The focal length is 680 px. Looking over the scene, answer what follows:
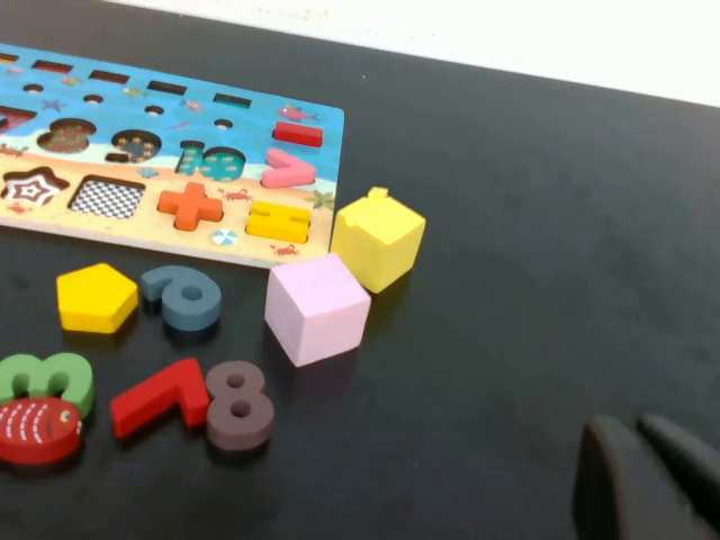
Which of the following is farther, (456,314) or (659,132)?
(659,132)

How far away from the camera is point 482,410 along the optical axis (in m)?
0.28

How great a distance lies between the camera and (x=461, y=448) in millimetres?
263

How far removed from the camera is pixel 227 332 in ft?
0.93

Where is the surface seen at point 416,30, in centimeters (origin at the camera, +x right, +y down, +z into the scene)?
(5.6, -21.1, 58.1)

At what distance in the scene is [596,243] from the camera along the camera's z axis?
0.39m

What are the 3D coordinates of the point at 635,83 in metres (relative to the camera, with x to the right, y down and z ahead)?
(0.256, -0.175, 0.617)

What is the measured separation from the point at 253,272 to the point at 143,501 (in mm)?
122

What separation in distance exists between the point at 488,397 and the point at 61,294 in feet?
0.58

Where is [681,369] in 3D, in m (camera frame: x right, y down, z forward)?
(0.156, 0.043, 0.323)

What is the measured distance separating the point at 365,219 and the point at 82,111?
18.5 centimetres

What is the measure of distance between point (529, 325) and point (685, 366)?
0.08 metres

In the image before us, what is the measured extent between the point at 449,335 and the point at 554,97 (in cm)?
30.8

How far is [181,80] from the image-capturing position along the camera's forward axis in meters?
0.43

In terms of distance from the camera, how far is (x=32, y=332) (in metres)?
0.27

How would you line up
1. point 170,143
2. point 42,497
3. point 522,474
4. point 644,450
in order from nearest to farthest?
point 644,450 < point 42,497 < point 522,474 < point 170,143

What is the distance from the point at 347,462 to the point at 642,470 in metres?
0.17

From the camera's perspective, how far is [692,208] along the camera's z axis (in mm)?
447

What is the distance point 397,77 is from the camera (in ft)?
1.68

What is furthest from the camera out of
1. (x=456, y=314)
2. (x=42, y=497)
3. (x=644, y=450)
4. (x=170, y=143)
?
(x=170, y=143)

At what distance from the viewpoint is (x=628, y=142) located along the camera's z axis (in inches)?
19.78

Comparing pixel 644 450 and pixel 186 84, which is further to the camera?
pixel 186 84
